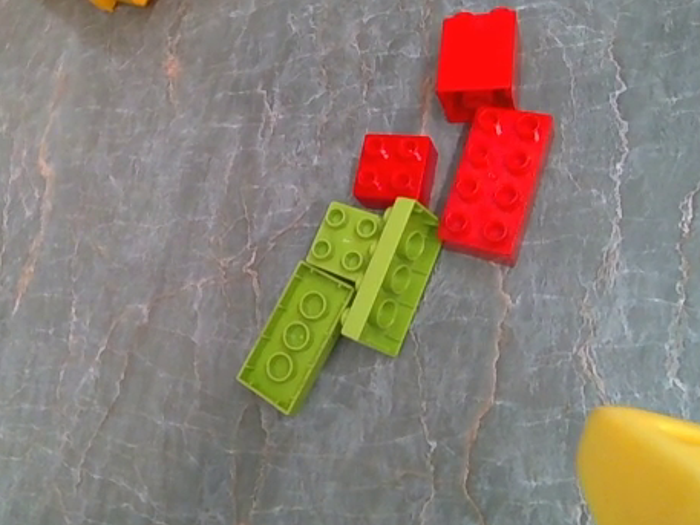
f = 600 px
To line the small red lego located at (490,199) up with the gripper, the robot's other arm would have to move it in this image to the left.
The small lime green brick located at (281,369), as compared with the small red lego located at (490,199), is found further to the left in the image.
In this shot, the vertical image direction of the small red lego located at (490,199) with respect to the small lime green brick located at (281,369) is up.
